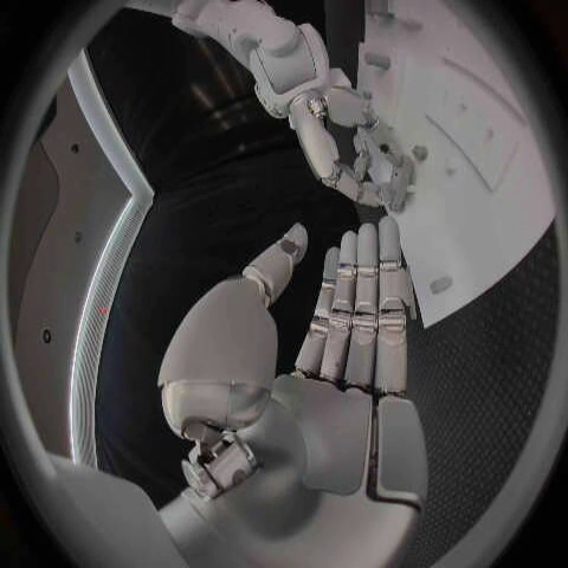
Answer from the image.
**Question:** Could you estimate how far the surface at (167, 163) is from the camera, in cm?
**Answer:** 108.2 centimetres.

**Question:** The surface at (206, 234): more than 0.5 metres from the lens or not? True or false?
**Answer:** True.

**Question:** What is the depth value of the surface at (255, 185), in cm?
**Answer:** 105.5 centimetres.

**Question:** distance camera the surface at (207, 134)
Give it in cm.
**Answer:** 99.7 centimetres.

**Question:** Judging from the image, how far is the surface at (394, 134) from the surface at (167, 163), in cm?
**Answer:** 171.2 centimetres.

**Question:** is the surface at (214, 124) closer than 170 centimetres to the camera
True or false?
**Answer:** True.

